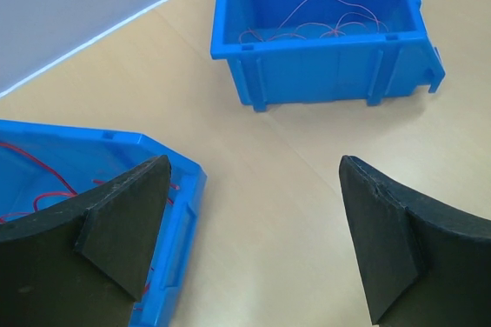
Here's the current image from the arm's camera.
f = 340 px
Question: Sideways move to line up with the plain blue bin at (88, 156), please. Report lengths in meters. Use signs: + is right.
Answer: -0.167

Question: Tell me how far into the scene the plain blue bin at (88, 156) sits, measured from the camera. Report lengths in meters.
Answer: 0.326

